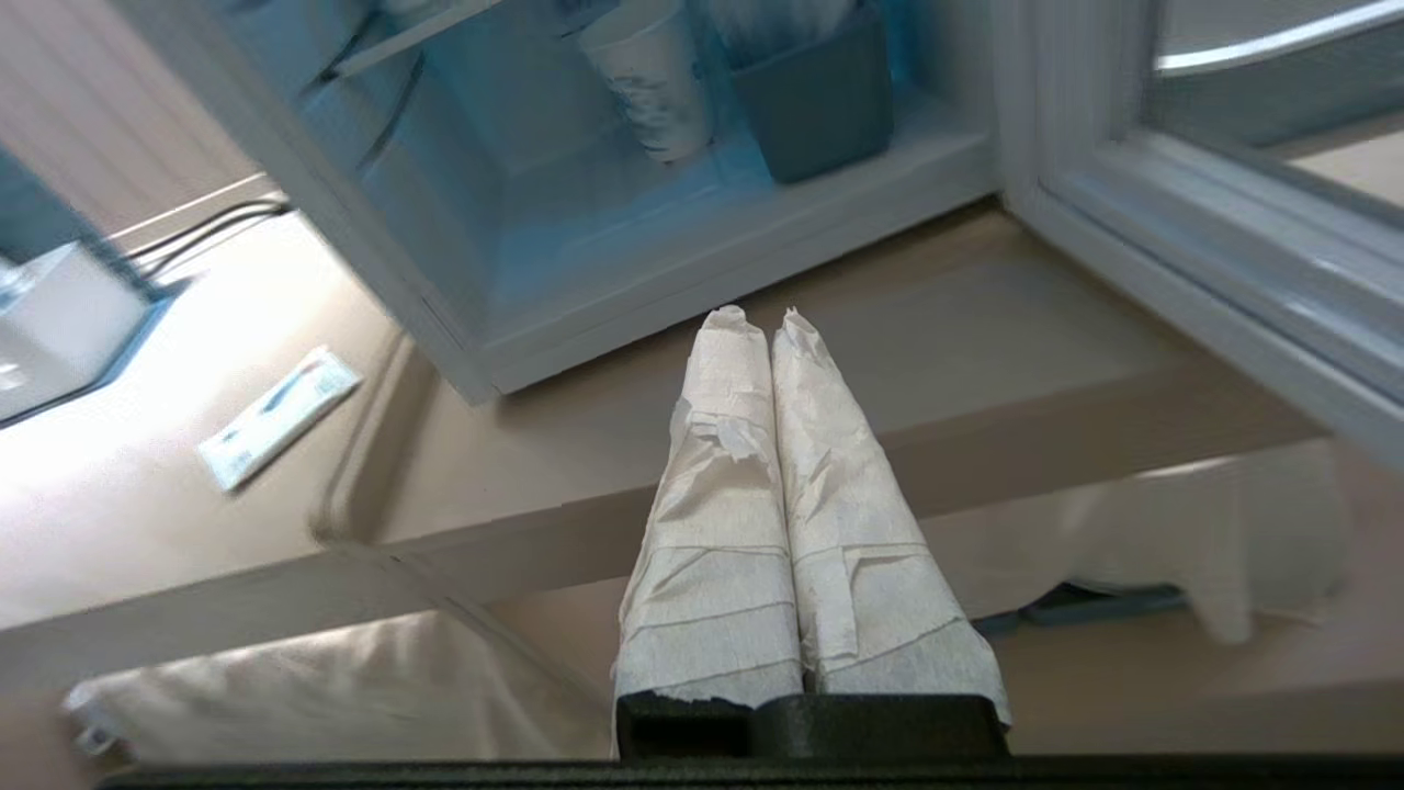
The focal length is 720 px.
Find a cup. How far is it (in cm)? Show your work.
Location: (636, 42)
Edges: (618, 102), (695, 54)
Span in the image = √((695 - 618)² + (102 - 54)²) = 91 px
Physical span ≈ 5.7 cm
Depth = focal length · physical span / span in the image = 720 · 5.7 / 91 = 45.1 cm
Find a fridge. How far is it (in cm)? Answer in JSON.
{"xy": [539, 245], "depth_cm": 47.2}
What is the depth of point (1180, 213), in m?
0.28
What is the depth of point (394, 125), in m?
0.40
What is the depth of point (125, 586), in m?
0.49
